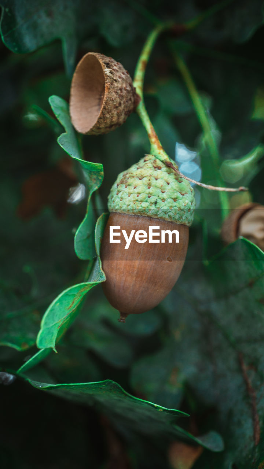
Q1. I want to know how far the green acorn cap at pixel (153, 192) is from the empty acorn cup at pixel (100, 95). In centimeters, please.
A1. 2.4 cm.

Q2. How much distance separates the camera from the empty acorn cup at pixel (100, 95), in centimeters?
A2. 10.1 cm.

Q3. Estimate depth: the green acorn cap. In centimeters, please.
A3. 9.4 cm.

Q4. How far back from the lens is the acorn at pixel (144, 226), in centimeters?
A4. 9.5 cm.

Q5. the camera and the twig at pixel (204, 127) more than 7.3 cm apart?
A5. Yep.

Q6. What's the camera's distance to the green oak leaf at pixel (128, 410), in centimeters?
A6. 10.3 cm.

